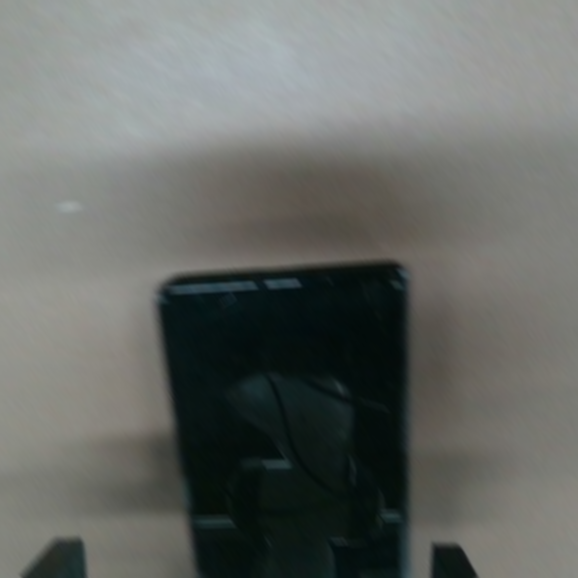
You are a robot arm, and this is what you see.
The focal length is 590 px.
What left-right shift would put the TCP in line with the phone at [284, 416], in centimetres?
right by 0.6
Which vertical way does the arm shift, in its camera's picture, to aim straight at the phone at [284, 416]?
up
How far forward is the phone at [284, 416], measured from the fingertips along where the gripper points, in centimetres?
1.5
